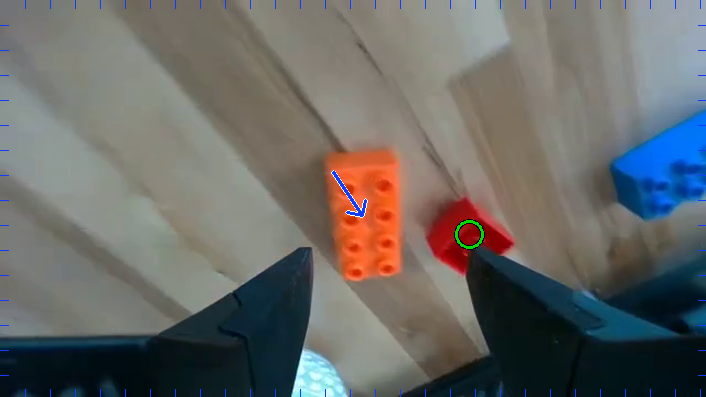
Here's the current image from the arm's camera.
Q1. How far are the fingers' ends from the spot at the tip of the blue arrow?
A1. 2.4 inches

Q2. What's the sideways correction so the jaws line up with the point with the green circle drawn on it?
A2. right 1.8 inches

